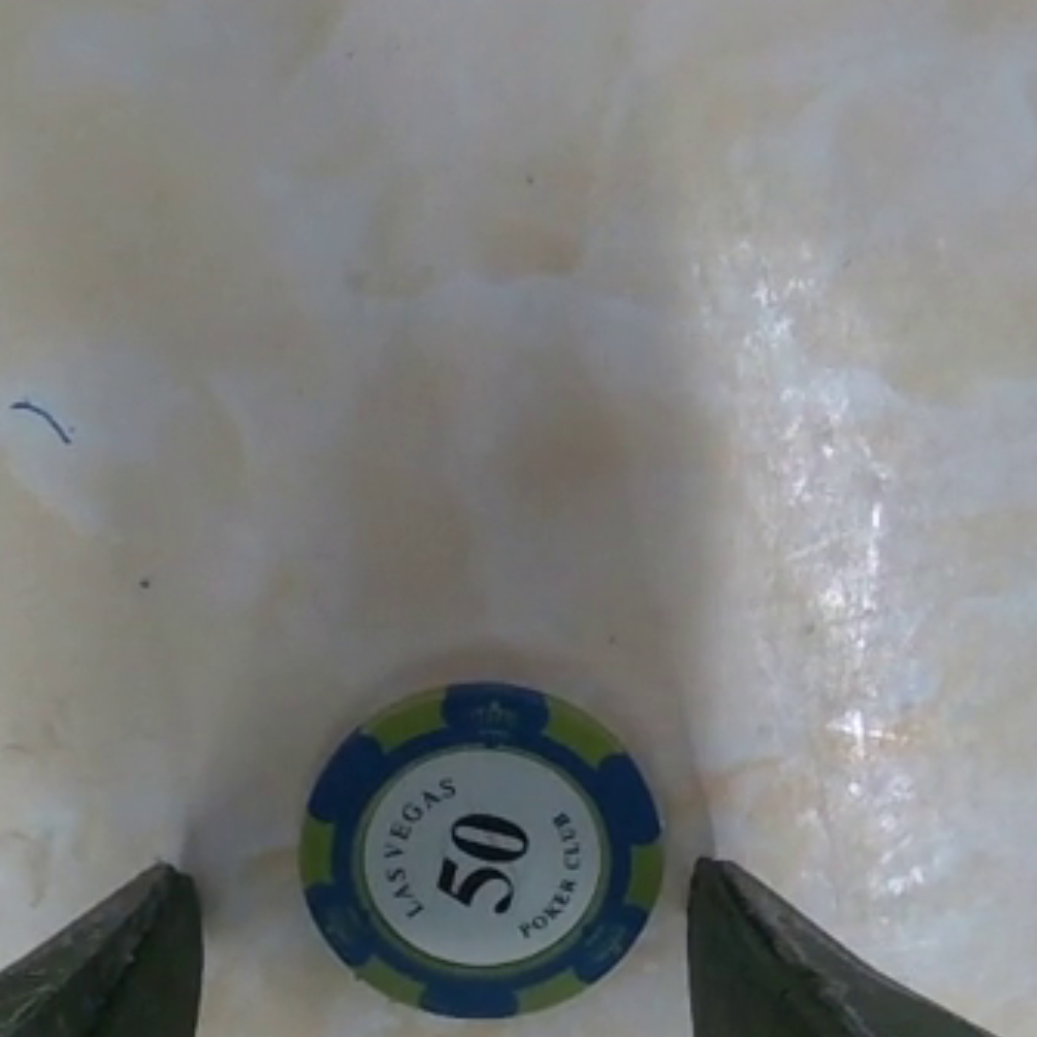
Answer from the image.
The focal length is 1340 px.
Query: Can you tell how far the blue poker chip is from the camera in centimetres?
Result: 14.7 centimetres
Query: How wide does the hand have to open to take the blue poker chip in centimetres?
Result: 4.0 centimetres
